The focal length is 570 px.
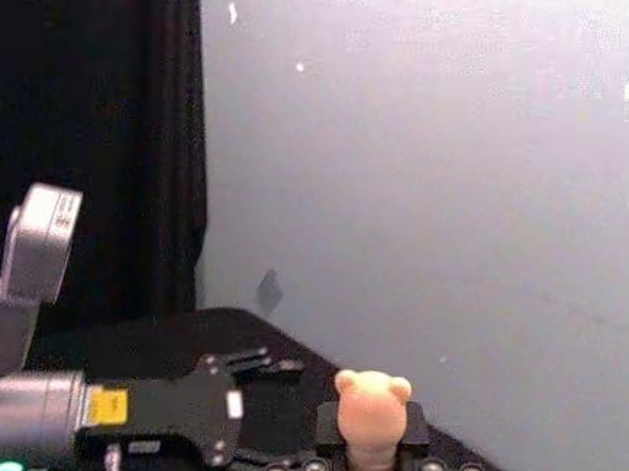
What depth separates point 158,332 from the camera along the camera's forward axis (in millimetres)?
798

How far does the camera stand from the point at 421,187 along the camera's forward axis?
0.599 meters

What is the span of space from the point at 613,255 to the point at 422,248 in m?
0.204

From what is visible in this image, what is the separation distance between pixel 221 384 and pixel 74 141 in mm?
655

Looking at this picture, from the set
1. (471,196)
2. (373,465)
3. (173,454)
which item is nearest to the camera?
(373,465)

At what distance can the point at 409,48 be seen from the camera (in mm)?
593

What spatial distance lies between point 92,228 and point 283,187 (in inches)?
13.89

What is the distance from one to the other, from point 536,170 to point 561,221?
49mm

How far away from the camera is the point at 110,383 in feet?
1.201

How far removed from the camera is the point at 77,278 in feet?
3.099

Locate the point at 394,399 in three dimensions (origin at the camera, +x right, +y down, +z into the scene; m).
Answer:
(0.020, 0.040, 0.138)

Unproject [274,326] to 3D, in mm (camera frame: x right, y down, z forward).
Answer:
(-58, 135, 849)

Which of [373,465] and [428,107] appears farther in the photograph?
[428,107]

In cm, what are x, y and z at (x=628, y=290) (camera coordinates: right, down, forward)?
(24.7, 4.3, 43.4)

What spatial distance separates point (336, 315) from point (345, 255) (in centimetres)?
8.1

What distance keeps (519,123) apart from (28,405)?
0.431 meters

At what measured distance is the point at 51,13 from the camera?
85.6cm

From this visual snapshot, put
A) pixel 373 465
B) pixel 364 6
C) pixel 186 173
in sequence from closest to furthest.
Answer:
pixel 373 465
pixel 364 6
pixel 186 173

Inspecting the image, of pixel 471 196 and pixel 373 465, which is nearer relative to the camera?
pixel 373 465

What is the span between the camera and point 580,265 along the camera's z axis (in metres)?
0.464

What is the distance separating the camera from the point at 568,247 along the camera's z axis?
1.546ft

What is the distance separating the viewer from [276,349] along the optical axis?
77.2 cm

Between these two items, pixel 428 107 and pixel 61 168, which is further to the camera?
pixel 61 168
